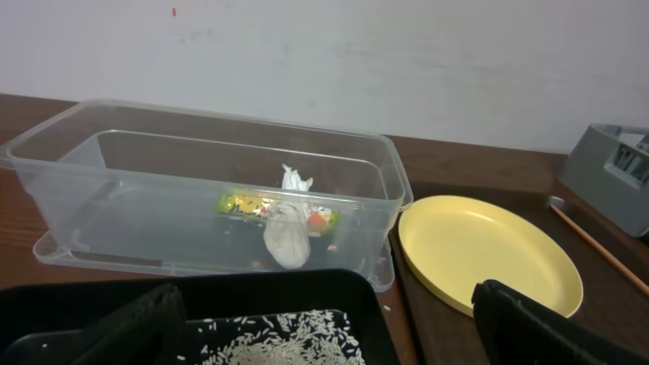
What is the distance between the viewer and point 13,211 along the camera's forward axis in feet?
1.096

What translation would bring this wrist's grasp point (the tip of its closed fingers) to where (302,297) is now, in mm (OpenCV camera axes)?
(-19, 60, 175)

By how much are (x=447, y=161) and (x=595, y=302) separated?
29.3cm

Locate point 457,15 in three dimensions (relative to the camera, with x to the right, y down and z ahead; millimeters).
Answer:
(211, -270, 527)

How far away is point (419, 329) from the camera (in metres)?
0.273

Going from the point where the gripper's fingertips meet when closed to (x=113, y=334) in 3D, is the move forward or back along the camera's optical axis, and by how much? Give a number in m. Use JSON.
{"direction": "back", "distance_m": 0.030}

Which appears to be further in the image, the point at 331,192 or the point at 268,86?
the point at 268,86

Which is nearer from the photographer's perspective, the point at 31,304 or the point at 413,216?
the point at 31,304

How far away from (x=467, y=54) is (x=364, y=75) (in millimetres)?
179

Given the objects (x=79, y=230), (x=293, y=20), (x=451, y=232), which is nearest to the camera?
(x=79, y=230)

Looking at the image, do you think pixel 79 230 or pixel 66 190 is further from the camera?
pixel 79 230

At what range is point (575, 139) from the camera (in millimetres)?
650

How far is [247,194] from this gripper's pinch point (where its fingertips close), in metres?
0.167

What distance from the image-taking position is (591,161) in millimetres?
506

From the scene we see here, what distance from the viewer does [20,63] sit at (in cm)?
54.4

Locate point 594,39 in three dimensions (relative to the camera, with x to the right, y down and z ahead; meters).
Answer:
(0.454, -0.244, 0.552)

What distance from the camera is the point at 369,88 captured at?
22.90 inches

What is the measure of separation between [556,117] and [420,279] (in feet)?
1.685

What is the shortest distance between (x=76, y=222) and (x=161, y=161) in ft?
0.400

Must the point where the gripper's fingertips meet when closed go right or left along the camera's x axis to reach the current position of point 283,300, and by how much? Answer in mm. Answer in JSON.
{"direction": "left", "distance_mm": 34}

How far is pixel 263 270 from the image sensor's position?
11.65 inches

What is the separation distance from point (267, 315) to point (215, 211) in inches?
3.71

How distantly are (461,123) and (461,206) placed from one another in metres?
0.261

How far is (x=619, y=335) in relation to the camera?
0.974ft

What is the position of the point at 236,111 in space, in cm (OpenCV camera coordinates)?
(-16.2, -13.1, 59.5)

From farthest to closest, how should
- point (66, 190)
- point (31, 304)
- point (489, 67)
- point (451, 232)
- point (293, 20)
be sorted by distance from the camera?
point (489, 67) → point (293, 20) → point (451, 232) → point (66, 190) → point (31, 304)

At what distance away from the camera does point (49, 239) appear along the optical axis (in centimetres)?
29.5
